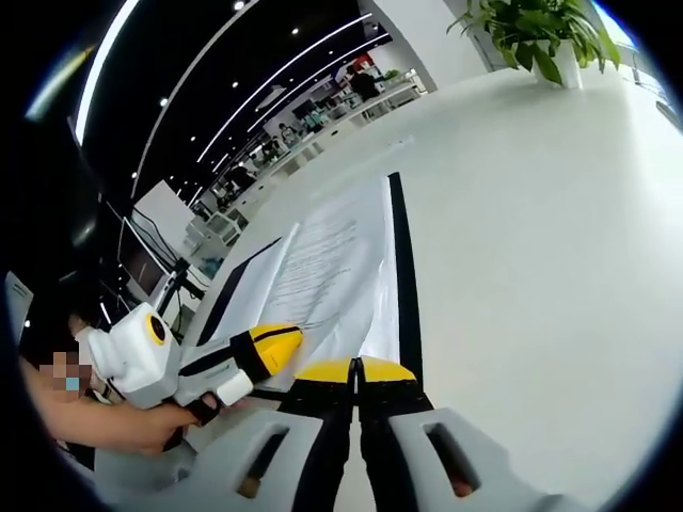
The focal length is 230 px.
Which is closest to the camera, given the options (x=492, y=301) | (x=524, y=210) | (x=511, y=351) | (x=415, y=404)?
(x=415, y=404)

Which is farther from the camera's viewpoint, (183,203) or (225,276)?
(183,203)

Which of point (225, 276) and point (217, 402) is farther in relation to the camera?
point (225, 276)

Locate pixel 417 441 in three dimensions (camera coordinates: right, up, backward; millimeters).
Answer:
(19, -50, -45)

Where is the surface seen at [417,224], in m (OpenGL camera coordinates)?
(0.069, 0.037, -0.223)

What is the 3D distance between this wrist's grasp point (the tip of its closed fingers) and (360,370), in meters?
0.028

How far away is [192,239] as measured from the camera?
128.38 inches

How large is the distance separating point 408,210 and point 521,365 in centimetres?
20.0

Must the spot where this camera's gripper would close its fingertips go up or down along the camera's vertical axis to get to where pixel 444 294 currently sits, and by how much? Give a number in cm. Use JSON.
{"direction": "up", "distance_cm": 3.7}

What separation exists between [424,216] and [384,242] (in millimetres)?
53

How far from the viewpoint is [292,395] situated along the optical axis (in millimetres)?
70

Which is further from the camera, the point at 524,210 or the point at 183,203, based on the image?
the point at 183,203

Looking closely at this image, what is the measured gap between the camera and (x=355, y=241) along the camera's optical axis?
10.04 inches

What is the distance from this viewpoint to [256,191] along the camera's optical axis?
99.45 inches

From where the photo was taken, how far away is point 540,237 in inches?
4.89

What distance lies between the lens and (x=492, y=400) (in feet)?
0.281

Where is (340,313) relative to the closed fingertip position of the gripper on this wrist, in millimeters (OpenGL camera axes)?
(-12, 18, -60)

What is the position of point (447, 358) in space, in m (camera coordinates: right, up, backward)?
(0.059, -0.060, -0.120)

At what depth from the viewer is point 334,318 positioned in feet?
0.611

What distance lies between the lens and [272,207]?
0.794 m

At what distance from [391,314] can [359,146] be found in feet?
2.045

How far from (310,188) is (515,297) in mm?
601

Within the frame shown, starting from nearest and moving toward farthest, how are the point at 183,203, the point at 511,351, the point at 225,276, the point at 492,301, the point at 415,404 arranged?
the point at 415,404 → the point at 511,351 → the point at 492,301 → the point at 225,276 → the point at 183,203

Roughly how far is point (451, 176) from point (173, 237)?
4.594 metres

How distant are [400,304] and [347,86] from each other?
206.82 inches

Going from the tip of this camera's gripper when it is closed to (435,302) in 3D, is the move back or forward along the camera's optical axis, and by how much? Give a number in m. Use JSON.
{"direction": "forward", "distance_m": 0.027}

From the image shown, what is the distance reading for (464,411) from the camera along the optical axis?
3.59 inches
